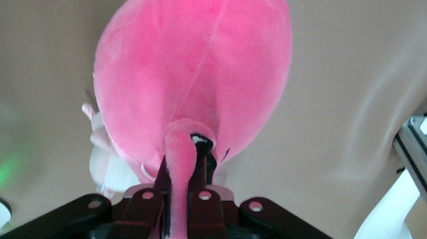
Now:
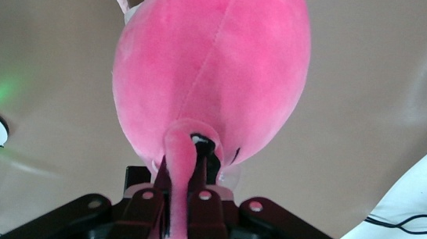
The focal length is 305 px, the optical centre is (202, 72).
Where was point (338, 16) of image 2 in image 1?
hidden
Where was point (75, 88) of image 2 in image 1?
[63, 171]
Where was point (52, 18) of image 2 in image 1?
[33, 120]
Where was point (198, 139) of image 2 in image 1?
moved
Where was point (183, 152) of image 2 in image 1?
moved
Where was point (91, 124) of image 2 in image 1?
hidden
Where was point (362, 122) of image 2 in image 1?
[315, 180]
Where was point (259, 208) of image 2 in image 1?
on the gripper
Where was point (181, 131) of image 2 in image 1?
moved
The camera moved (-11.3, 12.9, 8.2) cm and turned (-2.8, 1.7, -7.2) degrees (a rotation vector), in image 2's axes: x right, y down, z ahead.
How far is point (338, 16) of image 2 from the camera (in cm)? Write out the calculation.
Same point in image 1: hidden, so can't triangulate
Depth ≈ 47.2 cm
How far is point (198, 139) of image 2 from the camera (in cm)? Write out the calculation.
Same point in image 1: it moved, so can't triangulate
Depth ≈ 14.4 cm
